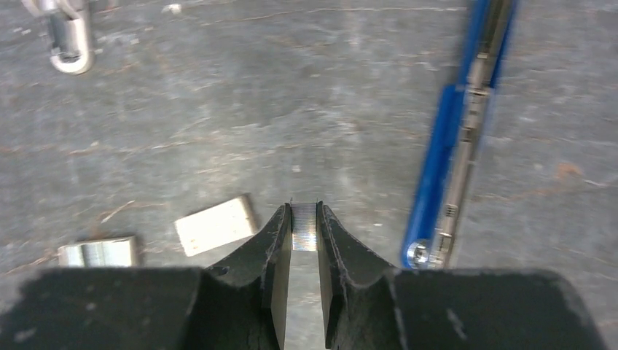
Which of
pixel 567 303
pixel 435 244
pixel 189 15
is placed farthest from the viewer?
pixel 189 15

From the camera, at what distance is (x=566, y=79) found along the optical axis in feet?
0.782

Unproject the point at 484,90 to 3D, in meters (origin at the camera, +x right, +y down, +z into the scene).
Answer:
(0.123, -0.060, 0.217)

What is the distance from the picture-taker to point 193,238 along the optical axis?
0.246 metres

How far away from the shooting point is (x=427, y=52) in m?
0.241

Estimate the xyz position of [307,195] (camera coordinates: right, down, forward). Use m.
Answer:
(0.000, 0.015, 0.255)

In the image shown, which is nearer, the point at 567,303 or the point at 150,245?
the point at 567,303

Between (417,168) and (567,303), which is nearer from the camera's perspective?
(567,303)

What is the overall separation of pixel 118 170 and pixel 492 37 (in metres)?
0.301

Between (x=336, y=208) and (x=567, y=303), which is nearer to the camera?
(x=567, y=303)

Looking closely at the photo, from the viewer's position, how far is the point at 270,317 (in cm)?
6.9

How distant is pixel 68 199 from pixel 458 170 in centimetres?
31.4

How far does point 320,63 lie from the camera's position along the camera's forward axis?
0.245 meters

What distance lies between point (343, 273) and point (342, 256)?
0.60 inches

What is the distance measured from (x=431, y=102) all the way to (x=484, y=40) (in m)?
0.053

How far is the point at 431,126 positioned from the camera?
246mm

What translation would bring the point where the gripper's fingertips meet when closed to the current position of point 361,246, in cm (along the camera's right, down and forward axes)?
(1.8, 0.4, -5.5)

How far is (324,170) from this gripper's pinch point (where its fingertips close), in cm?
10.6

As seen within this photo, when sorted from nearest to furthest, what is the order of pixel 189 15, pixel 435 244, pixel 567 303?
pixel 567 303, pixel 435 244, pixel 189 15

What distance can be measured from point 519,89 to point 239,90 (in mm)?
218

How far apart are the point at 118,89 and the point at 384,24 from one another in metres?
0.218

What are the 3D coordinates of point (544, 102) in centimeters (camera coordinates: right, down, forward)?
(18.3, -5.7, 24.1)

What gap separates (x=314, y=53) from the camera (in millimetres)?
245

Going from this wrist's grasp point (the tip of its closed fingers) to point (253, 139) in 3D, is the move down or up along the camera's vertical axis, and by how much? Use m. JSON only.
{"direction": "up", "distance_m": 0.046}

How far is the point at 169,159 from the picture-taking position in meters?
0.257

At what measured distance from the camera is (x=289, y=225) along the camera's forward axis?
0.131 metres

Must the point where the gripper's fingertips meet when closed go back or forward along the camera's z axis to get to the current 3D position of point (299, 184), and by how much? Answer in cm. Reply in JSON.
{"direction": "forward", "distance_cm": 10.5}
